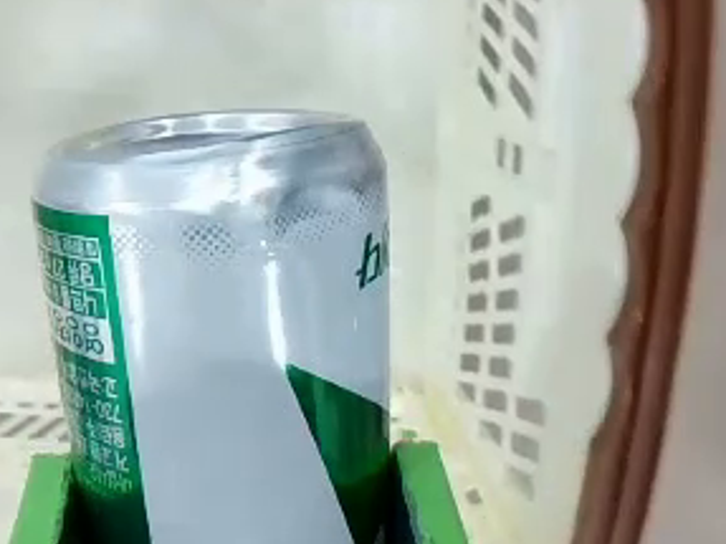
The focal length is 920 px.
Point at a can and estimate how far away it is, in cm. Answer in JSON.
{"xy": [216, 249], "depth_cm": 11.3}
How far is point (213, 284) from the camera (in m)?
0.114
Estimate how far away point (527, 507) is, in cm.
25.0
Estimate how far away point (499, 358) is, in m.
0.291
